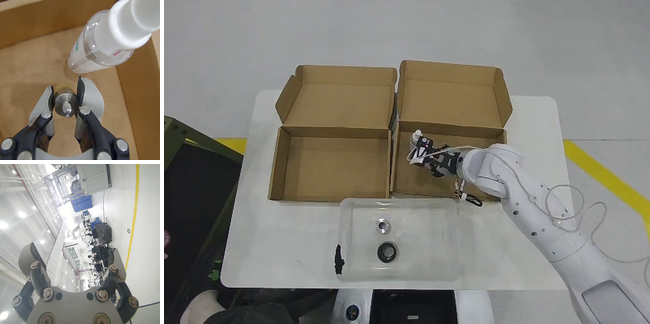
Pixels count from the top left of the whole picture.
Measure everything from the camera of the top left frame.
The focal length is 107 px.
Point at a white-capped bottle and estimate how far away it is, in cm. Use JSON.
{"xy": [108, 44], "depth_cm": 6.0}
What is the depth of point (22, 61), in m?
0.16
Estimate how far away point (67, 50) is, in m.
0.16
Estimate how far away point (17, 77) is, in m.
0.16
